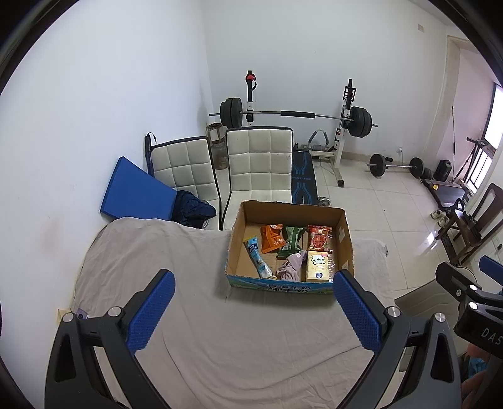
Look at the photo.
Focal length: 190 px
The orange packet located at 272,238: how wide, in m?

It's about 0.071m across.

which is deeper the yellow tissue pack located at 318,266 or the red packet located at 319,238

The red packet.

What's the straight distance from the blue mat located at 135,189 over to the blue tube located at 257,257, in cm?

Best guess: 68.4cm.

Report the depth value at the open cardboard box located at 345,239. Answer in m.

0.528m, roughly.

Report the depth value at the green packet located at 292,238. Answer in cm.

The camera is 57.7cm from the green packet located at 292,238.

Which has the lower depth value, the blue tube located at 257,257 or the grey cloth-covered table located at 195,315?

It looks like the grey cloth-covered table is nearer.

